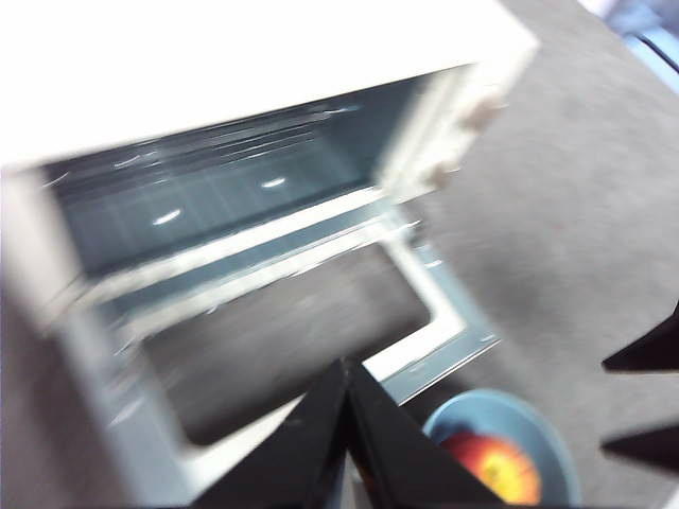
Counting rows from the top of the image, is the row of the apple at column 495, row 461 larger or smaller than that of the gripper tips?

Larger.

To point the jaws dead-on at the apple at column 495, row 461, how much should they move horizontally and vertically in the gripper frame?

Right 9.8 cm / down 17.1 cm.

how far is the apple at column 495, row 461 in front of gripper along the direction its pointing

Roughly 14.9 cm.

